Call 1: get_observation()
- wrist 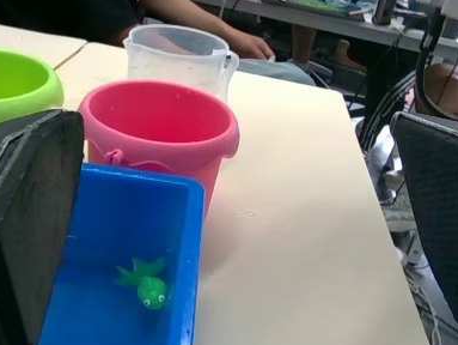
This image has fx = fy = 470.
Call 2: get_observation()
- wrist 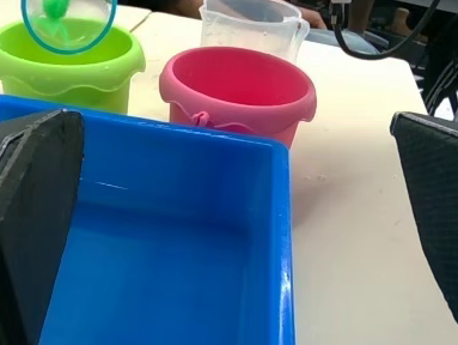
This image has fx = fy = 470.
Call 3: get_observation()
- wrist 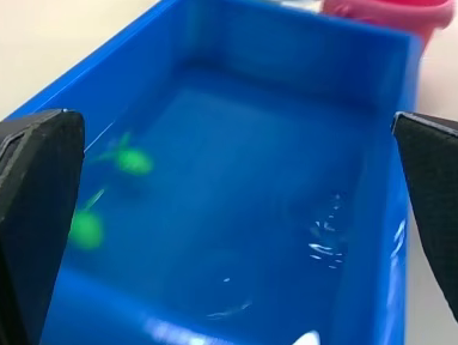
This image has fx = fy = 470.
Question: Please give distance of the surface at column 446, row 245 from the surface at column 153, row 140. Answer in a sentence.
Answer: That's roughly 265 millimetres.

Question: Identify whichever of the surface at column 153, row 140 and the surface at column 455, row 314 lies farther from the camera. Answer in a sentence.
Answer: The surface at column 153, row 140 is further away.

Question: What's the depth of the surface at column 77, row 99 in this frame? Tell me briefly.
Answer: 273 millimetres or so.

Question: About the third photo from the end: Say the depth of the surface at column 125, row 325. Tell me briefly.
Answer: 272 millimetres or so.

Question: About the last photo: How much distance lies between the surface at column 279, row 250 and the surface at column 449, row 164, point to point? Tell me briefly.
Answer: Roughly 194 millimetres.

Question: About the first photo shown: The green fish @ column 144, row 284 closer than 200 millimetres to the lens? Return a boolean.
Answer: false

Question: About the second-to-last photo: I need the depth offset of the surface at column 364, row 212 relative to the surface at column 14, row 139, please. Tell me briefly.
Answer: Around 312 millimetres, I think.

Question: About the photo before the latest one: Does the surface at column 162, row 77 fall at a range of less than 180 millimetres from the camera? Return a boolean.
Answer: false

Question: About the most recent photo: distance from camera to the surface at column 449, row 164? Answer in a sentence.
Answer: It's about 80 millimetres away.

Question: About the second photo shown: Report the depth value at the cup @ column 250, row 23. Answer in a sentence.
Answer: That's 436 millimetres.

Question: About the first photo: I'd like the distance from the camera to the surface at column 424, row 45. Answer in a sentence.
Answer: The camera is 331 millimetres from the surface at column 424, row 45.

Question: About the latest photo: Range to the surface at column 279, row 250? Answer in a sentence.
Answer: It's roughly 268 millimetres from the lens.

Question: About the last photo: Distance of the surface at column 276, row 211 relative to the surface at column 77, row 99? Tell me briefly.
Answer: roughly 137 millimetres

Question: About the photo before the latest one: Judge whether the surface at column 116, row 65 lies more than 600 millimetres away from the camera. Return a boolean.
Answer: false

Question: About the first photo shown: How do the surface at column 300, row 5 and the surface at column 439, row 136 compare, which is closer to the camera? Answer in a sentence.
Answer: I'd say the surface at column 439, row 136.

